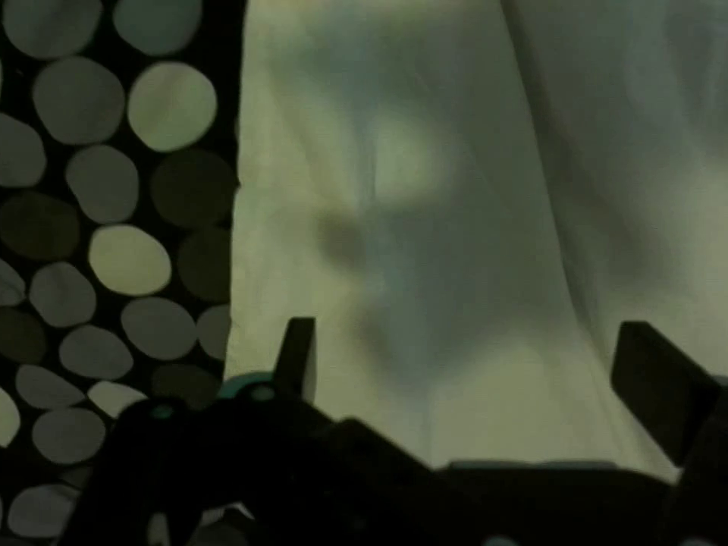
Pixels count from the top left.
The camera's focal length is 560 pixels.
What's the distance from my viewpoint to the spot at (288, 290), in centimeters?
around 33.2 centimeters
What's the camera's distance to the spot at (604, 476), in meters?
around 0.095 meters
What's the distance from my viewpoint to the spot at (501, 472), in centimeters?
around 9.7 centimeters
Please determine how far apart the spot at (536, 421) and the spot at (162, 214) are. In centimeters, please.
around 26.0 centimeters
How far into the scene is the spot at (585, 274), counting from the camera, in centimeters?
around 32.3 centimeters
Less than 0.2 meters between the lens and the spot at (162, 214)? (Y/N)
N
